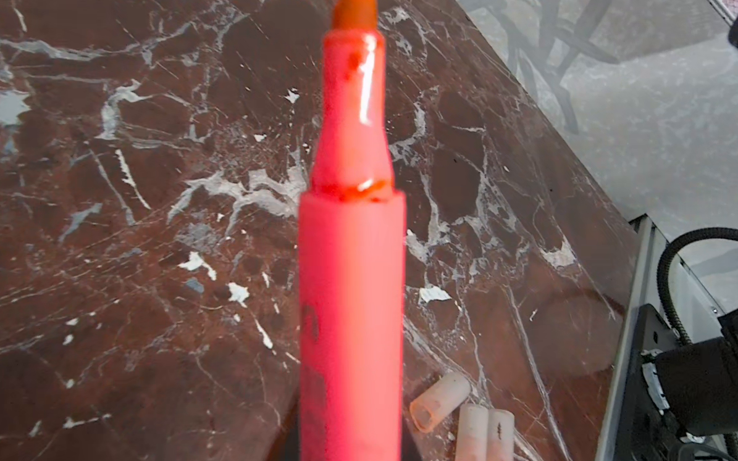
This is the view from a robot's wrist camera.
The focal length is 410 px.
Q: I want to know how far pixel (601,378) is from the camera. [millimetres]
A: 354
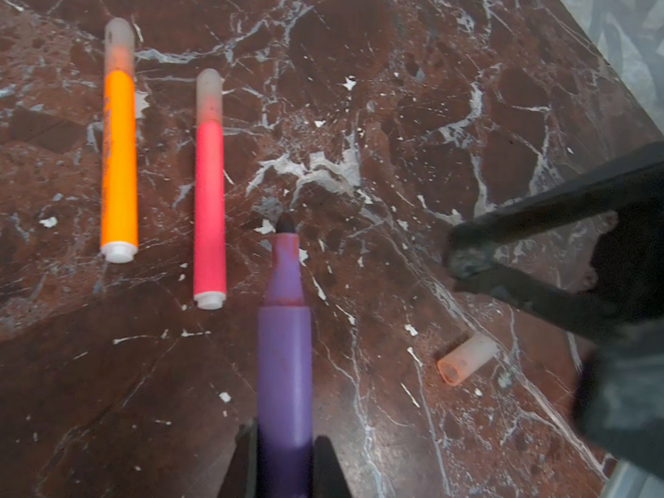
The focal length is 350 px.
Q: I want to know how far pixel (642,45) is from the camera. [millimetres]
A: 529
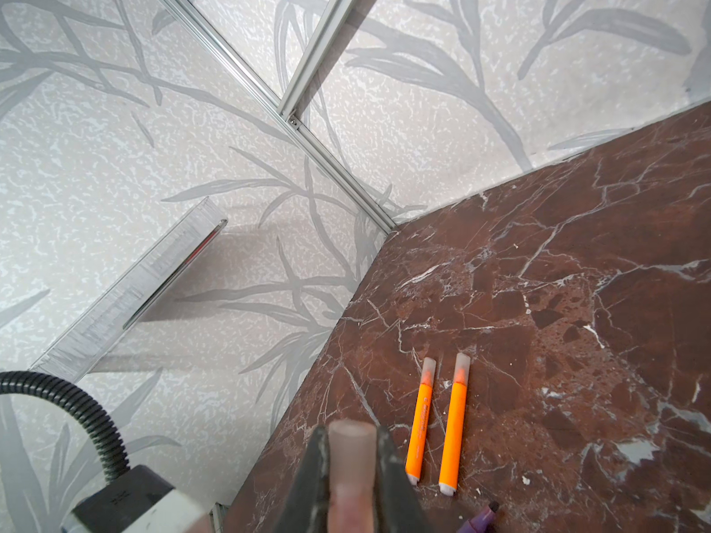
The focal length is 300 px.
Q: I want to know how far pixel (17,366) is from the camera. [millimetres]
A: 480
